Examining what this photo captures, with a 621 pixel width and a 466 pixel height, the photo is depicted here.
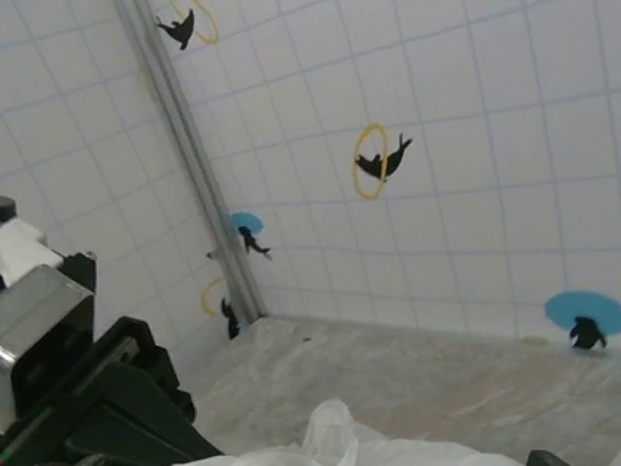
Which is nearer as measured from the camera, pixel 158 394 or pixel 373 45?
pixel 158 394

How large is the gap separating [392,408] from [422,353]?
0.362 ft

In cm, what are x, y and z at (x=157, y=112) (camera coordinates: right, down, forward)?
(-24.4, -19.0, 91.8)

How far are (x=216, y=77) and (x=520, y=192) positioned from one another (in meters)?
0.467

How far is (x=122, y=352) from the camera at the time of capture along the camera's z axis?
0.871ft

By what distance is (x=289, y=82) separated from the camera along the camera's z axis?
0.778m

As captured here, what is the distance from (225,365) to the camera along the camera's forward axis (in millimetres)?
865

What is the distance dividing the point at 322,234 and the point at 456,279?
219 millimetres

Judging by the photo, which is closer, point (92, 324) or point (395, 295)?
point (92, 324)

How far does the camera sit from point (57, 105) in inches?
31.51

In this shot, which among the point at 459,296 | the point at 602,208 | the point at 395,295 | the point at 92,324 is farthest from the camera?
the point at 395,295

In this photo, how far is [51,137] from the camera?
794mm

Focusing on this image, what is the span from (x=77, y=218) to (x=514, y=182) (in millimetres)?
590

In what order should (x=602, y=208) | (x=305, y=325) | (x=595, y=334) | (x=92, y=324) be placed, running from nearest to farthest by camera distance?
(x=92, y=324) → (x=602, y=208) → (x=595, y=334) → (x=305, y=325)

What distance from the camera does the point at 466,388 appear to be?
636mm

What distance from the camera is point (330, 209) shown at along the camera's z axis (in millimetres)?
833

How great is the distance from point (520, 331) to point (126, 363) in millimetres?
577

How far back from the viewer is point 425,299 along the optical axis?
79.4 cm

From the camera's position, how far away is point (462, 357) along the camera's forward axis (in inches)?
27.31

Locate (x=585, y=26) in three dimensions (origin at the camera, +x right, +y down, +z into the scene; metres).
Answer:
(0.253, -0.189, 0.537)

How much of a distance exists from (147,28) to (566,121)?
2.032 feet

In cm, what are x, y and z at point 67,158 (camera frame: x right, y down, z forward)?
(-34.4, -10.4, 80.8)
